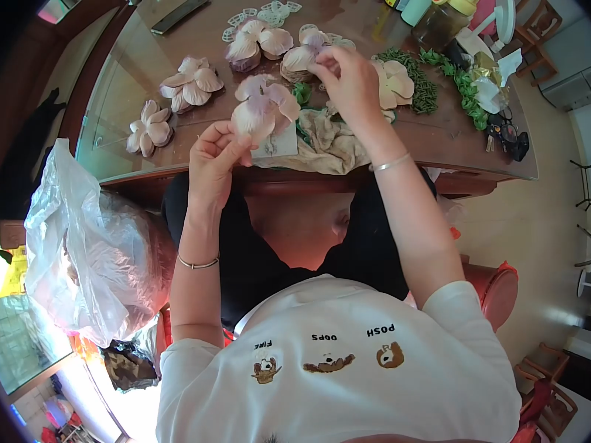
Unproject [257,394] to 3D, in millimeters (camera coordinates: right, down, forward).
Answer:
(-37, 153, 157)

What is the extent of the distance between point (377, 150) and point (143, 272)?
1.527 ft

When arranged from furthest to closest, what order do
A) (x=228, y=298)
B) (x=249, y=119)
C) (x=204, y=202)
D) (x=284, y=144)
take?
(x=228, y=298) > (x=284, y=144) > (x=204, y=202) > (x=249, y=119)

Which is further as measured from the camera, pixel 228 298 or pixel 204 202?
pixel 228 298

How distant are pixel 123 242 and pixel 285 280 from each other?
33.0 cm

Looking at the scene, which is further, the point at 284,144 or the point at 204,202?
the point at 284,144

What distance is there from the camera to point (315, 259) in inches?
34.28

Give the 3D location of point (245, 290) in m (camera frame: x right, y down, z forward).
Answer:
(-0.106, 0.142, 0.448)

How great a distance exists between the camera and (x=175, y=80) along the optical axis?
0.29 m

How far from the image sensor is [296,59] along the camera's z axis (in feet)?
0.95

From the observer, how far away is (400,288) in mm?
336

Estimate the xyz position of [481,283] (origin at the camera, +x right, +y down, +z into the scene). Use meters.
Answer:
(0.643, 0.213, 0.571)

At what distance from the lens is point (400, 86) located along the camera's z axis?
329mm

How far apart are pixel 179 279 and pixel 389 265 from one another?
1.118ft

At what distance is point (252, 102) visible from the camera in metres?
0.23

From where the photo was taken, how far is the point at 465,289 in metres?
0.20

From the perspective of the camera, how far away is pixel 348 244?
47.0 centimetres

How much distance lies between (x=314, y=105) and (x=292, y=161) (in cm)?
12.6

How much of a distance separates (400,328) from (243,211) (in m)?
0.37

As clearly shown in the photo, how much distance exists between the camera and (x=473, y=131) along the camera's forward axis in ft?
1.14

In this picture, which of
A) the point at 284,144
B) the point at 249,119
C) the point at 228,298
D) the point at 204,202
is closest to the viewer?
the point at 249,119

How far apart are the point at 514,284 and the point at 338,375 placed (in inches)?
32.68
